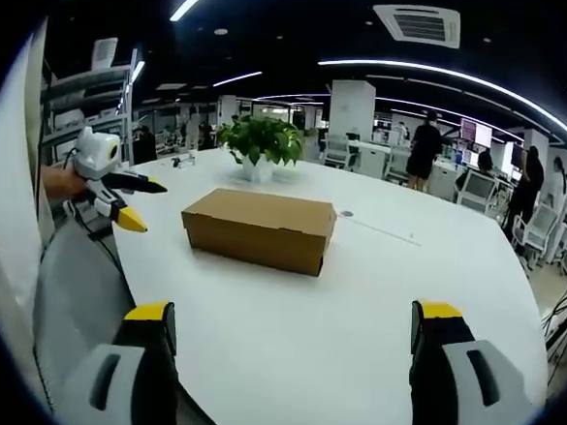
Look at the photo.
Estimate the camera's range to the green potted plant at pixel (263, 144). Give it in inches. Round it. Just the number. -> 31
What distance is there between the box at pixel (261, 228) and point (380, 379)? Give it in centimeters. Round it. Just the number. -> 30
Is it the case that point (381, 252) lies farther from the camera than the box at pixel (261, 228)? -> yes
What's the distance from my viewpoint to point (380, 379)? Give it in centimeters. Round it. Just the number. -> 17
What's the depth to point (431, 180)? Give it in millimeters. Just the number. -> 2356
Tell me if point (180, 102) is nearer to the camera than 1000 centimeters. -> yes
